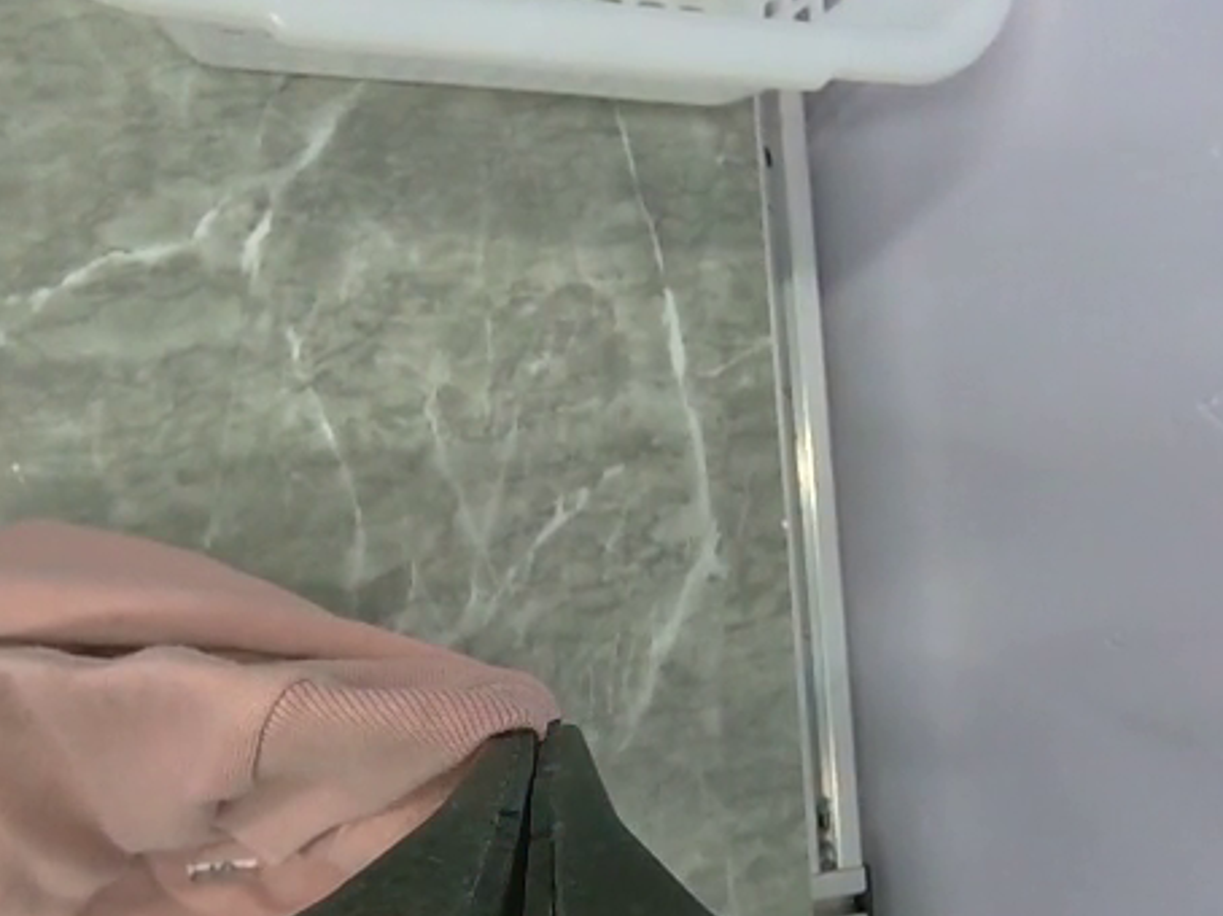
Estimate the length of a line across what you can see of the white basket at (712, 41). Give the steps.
Physical size ≈ 23.5 cm
Edge pixels: (179, 40), (989, 40)
Size in the image = 989 − 179 = 810 px
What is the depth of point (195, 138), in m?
0.328
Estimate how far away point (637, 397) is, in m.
0.372
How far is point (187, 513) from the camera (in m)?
0.327
